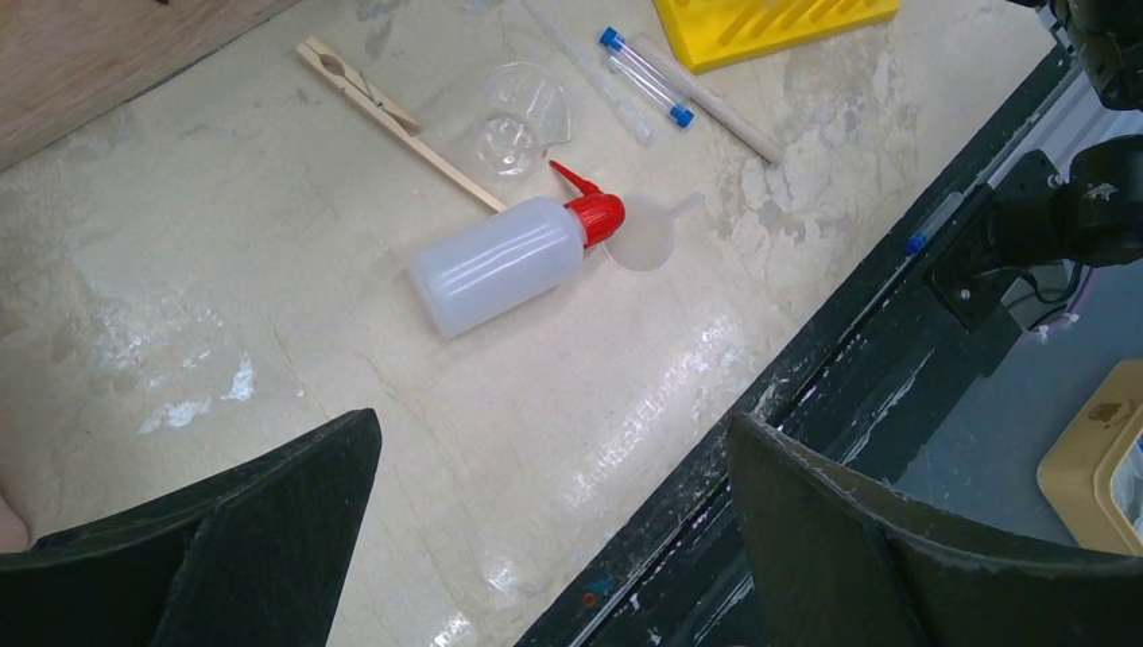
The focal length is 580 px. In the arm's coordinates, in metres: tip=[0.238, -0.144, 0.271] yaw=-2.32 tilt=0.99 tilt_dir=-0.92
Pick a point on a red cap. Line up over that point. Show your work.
Red cap: pixel (601, 212)
Where the gripper would land: (467, 409)
Gap right in the picture: about 0.082 m
Gap up in the picture: about 0.132 m
Picture right, in the arm's axes = (cos(yaw), sin(yaw)) = (cos(-2.32), sin(-2.32)) = (-0.681, -0.732)
Picture up, in the arm's axes = (-sin(yaw), cos(yaw)) = (0.732, -0.681)
Move = gap right * picture right + gap up * picture up = 0.082 * (-0.681, -0.732) + 0.132 * (0.732, -0.681) = (0.041, -0.150) m
Goal = tip + move = (0.238, -0.144) + (0.041, -0.150) = (0.279, -0.294) m
Distance to move = sqrt(0.041^2 + (-0.150)^2) = 0.156 m
Lined up to begin with (within 0.02 m)? 0.156 >= 0.02, so no
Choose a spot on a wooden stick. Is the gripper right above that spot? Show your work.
Wooden stick: pixel (657, 57)
Where the gripper would land: (467, 409)
Gap right in the picture: about 0.136 m
Gap up in the picture: about 0.272 m
Picture right, in the arm's axes = (cos(yaw), sin(yaw)) = (cos(-2.32), sin(-2.32)) = (-0.681, -0.732)
Picture up, in the arm's axes = (-sin(yaw), cos(yaw)) = (0.732, -0.681)
Move = gap right * picture right + gap up * picture up = 0.136 * (-0.681, -0.732) + 0.272 * (0.732, -0.681) = (0.106, -0.285) m
Goal = tip + move = (0.238, -0.144) + (0.106, -0.285) = (0.344, -0.429) m
Distance to move = sqrt(0.106^2 + (-0.285)^2) = 0.304 m
Lined up (within 0.02 m)? 0.304 >= 0.02, so no
